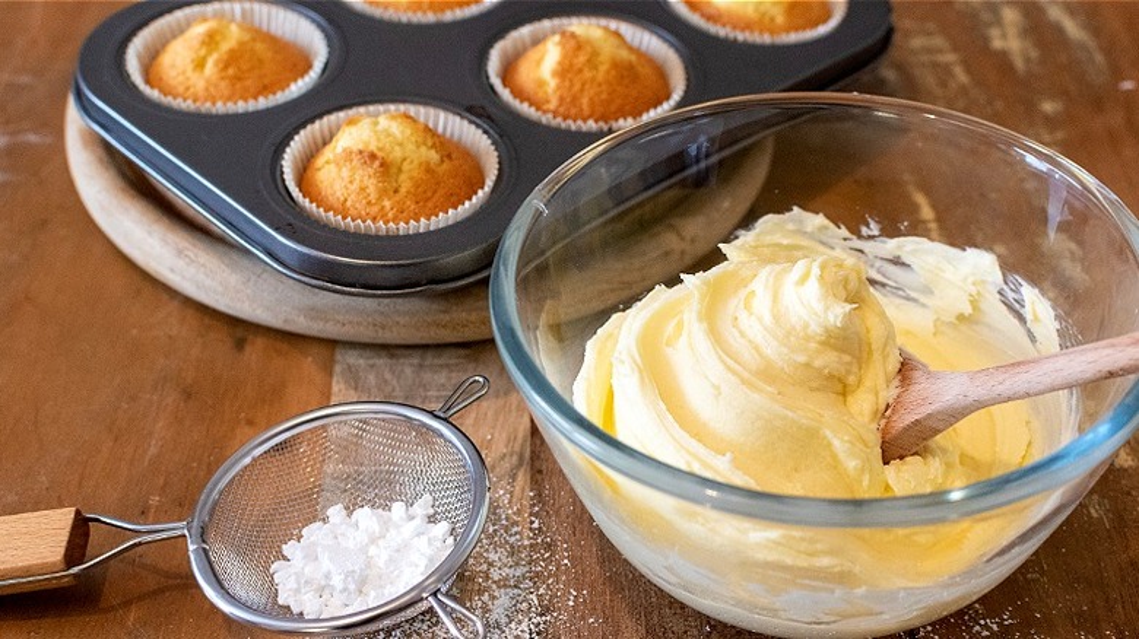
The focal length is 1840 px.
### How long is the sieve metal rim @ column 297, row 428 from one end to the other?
~84 millimetres

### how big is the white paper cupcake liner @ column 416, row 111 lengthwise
~71 millimetres

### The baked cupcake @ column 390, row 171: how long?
~58 millimetres

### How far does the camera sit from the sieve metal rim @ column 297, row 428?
~532 millimetres

